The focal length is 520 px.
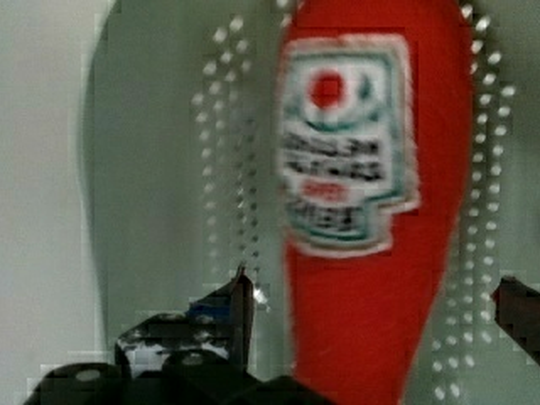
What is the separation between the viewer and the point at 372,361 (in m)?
0.20

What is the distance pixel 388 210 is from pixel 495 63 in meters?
0.08

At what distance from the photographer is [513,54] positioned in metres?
0.21

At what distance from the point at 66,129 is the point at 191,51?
0.230ft

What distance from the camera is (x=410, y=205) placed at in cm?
19.1

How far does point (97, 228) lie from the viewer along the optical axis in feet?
0.79

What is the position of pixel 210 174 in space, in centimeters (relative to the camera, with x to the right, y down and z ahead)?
(-2.7, -1.3, 23.3)

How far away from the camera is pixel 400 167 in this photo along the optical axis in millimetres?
187

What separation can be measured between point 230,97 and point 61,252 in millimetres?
106

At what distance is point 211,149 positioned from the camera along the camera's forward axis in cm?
23.1

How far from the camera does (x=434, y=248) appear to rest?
197 mm

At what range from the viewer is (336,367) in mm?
200

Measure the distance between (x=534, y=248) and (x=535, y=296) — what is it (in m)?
0.08

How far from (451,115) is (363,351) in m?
0.09

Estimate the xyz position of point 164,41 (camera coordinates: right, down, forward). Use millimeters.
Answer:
(-46, -70, 224)

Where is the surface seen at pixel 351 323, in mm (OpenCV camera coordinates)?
(31, 45, 197)

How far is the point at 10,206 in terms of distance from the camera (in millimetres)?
239

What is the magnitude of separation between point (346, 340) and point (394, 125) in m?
0.08
